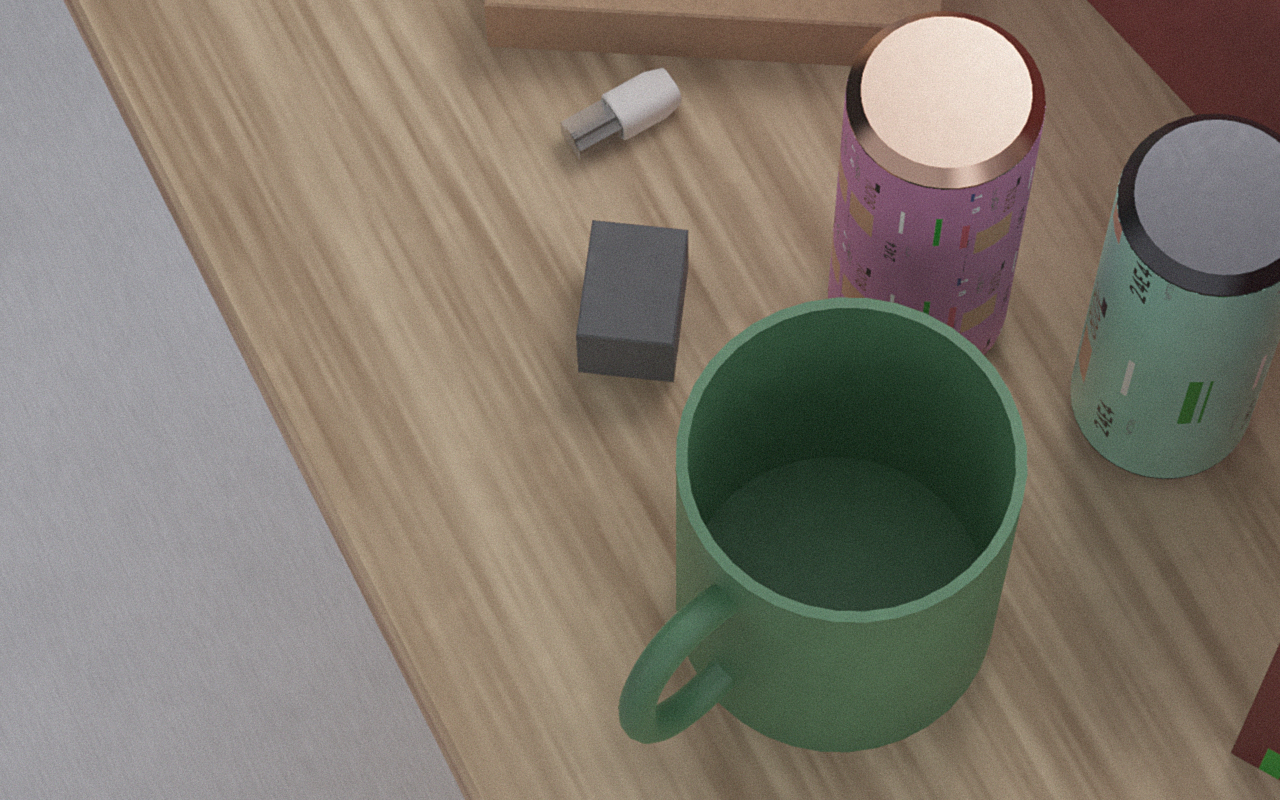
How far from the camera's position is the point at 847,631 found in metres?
0.944

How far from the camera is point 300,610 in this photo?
2.053 m

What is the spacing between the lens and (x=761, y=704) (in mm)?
1016

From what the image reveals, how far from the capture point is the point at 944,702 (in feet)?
3.378

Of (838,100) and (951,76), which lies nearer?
(951,76)

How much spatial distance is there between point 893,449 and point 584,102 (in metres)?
0.153

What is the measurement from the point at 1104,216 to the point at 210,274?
0.881 feet

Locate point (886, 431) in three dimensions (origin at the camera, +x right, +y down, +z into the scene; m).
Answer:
(0.070, 0.009, 1.044)

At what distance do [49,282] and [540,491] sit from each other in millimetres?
1115

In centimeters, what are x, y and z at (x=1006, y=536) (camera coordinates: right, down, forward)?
(9.4, 3.5, 94.7)

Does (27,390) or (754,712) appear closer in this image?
(754,712)

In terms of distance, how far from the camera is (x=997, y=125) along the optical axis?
3.163 feet

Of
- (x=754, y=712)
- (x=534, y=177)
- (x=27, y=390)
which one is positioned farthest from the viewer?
(x=27, y=390)

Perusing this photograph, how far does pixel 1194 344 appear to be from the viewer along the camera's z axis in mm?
977

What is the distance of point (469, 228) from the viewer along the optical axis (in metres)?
1.103

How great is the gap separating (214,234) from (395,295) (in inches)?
2.31

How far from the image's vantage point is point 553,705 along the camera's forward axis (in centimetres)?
104.3
